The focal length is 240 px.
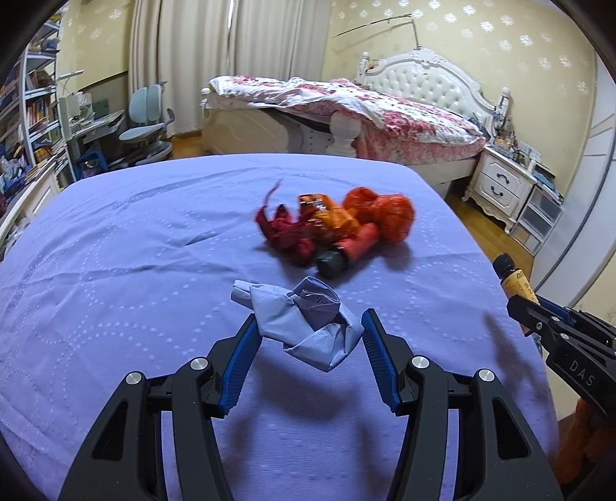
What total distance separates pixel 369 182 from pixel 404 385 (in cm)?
31.0

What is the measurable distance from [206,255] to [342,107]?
0.55m

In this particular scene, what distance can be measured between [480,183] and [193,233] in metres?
2.11

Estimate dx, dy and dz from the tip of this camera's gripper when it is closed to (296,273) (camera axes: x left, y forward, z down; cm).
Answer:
(1.0, 6.1, -2.3)

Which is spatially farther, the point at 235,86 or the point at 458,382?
the point at 235,86

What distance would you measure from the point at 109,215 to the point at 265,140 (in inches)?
36.21

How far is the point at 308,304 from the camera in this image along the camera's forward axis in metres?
0.11

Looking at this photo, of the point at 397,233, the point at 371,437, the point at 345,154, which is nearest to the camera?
the point at 371,437

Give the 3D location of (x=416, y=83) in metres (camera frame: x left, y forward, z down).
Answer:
(-1.149, 1.828, -1.895)

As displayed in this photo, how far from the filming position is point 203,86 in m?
1.92

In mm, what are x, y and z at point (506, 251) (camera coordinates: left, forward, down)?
(-1444, 1293, -60)

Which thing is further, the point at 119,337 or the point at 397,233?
the point at 397,233

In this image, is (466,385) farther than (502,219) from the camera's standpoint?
No

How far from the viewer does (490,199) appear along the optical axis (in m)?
1.50

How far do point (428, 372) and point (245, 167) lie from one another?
1.142 ft

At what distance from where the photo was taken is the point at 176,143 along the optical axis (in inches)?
83.32

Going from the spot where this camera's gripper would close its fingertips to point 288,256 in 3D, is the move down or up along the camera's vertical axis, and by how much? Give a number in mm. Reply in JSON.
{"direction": "up", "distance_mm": 37}

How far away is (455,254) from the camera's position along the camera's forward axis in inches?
8.89

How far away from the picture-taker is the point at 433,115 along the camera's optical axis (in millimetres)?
1178

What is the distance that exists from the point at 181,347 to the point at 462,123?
6.288ft

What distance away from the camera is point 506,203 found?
54.26 inches

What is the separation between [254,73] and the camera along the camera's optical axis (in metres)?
2.13

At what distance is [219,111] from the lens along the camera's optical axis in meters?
1.42

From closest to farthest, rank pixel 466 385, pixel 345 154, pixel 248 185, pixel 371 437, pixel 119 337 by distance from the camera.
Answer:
1. pixel 466 385
2. pixel 371 437
3. pixel 119 337
4. pixel 248 185
5. pixel 345 154

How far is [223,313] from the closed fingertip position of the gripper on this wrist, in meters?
0.07

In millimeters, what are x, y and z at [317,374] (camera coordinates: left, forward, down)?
(-5, 133, 71)

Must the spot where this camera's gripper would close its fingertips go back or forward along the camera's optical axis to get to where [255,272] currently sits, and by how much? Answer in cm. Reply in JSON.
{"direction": "forward", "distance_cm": 5.8}
